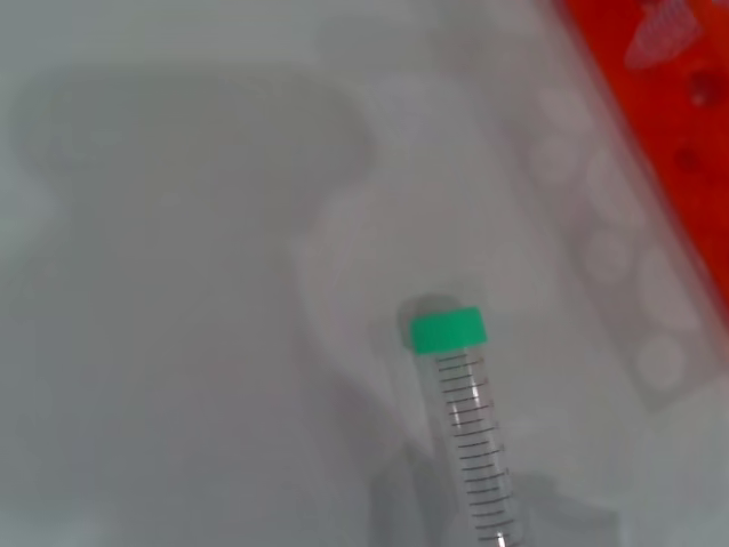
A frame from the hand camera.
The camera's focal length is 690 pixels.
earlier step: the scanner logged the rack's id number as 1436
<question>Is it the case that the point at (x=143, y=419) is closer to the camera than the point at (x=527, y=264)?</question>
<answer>yes</answer>
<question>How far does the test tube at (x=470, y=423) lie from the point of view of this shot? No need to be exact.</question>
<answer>about 21cm</answer>
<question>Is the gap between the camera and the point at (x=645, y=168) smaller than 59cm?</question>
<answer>yes</answer>
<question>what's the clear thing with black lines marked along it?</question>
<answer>a plastic tube with a cap</answer>
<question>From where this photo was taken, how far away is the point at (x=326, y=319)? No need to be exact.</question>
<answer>about 20cm</answer>
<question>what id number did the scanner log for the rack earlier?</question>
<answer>the scanner logged the rack's id number as 1436.</answer>
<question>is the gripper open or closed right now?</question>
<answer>can't tell, since no gripper fingers are clearly visible in the photo.</answer>
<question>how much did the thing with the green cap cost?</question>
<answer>there's no way to tell its price from the photo.</answer>
